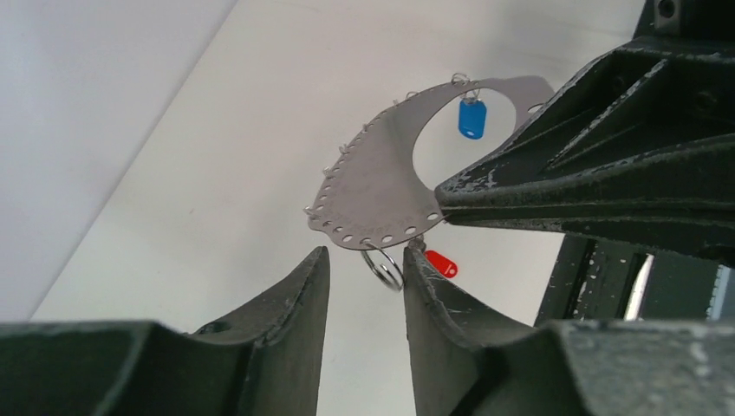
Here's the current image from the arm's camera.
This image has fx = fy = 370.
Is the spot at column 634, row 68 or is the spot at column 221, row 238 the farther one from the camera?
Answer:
spot at column 221, row 238
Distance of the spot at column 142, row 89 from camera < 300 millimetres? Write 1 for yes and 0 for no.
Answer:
0
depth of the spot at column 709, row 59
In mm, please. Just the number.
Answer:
101
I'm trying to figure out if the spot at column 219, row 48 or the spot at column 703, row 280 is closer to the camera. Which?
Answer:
spot at column 703, row 280
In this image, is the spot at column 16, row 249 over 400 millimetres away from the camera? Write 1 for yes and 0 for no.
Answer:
1
